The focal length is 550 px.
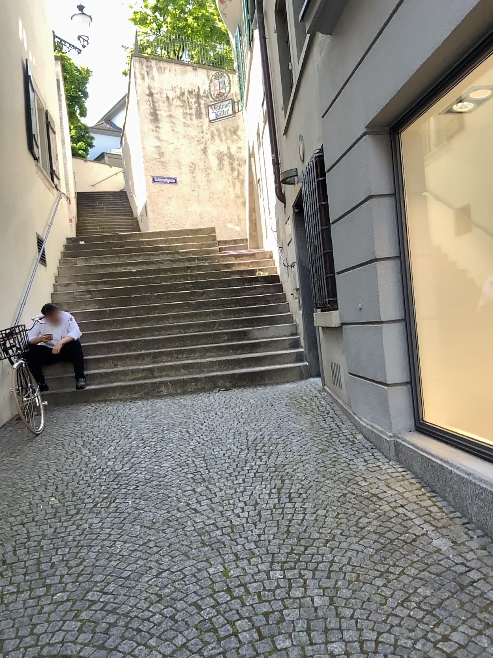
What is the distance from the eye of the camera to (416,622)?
75.5 inches

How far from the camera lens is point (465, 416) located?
11.7ft

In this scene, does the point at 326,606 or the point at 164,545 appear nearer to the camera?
the point at 326,606

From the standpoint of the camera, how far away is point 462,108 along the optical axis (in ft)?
11.4

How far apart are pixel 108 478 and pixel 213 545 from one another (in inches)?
52.4

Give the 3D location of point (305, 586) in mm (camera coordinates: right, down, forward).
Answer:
(233, 1039, 2205)

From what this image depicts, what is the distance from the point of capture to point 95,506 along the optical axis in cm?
323

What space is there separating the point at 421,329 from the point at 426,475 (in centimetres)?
98

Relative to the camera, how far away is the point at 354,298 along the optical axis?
3955 mm

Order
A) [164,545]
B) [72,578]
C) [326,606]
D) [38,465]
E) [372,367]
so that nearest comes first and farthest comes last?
1. [326,606]
2. [72,578]
3. [164,545]
4. [372,367]
5. [38,465]

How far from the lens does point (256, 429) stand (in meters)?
4.59

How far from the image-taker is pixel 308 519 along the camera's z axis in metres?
2.79

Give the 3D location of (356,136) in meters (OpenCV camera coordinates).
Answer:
(0.71, -1.24, 3.58)

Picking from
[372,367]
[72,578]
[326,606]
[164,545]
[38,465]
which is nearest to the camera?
[326,606]

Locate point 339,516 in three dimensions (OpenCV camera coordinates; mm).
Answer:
(463, 959, 2779)

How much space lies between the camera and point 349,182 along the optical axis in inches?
152

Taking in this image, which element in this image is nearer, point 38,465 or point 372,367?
point 372,367

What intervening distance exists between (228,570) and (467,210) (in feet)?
8.70

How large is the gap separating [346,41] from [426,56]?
4.15 feet

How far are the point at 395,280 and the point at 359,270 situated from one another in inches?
14.4

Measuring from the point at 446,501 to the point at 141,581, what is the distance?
1.55m

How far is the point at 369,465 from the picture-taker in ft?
11.3
